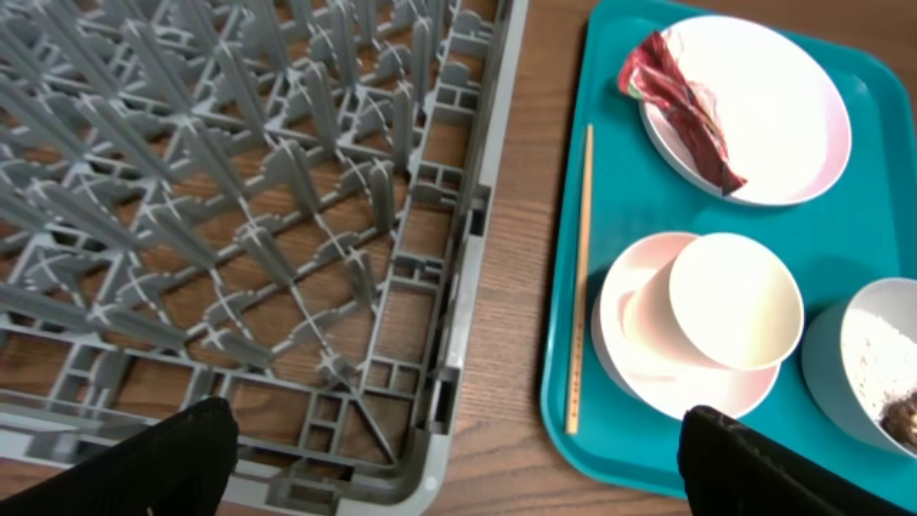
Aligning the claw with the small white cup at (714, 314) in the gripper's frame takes 13.6 centimeters right and 6.3 centimeters down.
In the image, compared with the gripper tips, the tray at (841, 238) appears higher.
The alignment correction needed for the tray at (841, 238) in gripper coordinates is 31.4 centimeters right and 7.9 centimeters down.
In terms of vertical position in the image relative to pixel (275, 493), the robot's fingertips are further up.
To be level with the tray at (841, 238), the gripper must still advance 27.8 centimeters.
